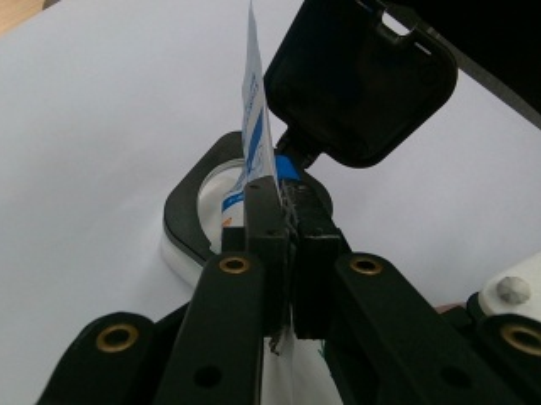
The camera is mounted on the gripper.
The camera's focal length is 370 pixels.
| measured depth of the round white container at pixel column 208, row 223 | 181 mm. |
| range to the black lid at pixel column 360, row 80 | 168 mm. |
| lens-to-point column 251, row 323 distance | 60 mm. |
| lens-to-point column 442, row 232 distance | 320 mm. |
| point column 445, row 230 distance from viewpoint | 322 mm. |
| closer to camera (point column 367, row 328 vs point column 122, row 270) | Point column 367, row 328. |
